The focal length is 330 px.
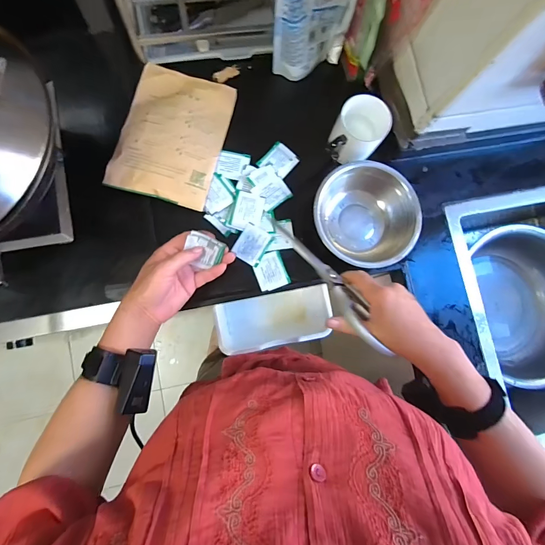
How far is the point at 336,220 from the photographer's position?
0.57 metres

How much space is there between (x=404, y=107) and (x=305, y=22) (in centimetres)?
20.5

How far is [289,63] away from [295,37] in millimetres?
45

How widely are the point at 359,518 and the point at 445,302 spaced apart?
1.444 feet

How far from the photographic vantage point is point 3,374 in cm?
117.1

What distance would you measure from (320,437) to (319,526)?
0.06 meters

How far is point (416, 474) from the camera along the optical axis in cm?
24.7

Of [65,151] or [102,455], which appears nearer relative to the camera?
[102,455]

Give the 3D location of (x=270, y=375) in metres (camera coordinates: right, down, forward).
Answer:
(-0.002, 0.105, 0.336)

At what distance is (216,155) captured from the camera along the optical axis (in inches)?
21.48

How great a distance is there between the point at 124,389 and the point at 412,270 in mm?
489

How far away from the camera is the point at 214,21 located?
0.58 m

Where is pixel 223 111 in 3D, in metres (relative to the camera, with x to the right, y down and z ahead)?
(-0.083, -0.272, 0.556)

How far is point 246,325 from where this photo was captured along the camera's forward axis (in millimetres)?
665

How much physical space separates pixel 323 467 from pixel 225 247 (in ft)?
0.92

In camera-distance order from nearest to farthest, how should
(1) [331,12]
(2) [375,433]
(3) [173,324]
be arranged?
(2) [375,433]
(1) [331,12]
(3) [173,324]

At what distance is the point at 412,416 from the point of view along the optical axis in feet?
0.99

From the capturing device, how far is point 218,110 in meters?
0.55

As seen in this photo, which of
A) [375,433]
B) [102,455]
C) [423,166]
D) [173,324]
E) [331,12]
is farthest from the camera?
[173,324]

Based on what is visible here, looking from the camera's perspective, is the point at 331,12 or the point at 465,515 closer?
the point at 465,515

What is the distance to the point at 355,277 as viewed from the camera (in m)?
0.41

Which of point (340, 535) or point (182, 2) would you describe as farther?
point (182, 2)

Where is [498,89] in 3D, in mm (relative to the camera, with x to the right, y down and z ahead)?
(317, -258, 462)
